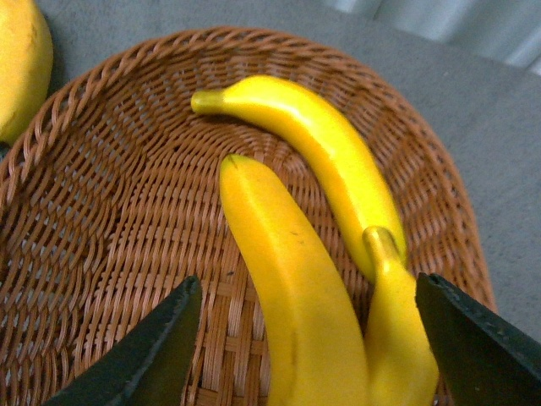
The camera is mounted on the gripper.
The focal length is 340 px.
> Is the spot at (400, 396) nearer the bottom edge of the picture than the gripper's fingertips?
yes
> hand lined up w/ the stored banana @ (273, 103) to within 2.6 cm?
yes
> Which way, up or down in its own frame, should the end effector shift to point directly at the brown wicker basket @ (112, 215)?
down
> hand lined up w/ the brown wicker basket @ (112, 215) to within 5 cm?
no
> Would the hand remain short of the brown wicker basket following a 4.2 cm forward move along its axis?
yes
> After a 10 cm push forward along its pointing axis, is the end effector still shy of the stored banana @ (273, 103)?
yes
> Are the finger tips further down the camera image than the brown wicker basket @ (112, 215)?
yes
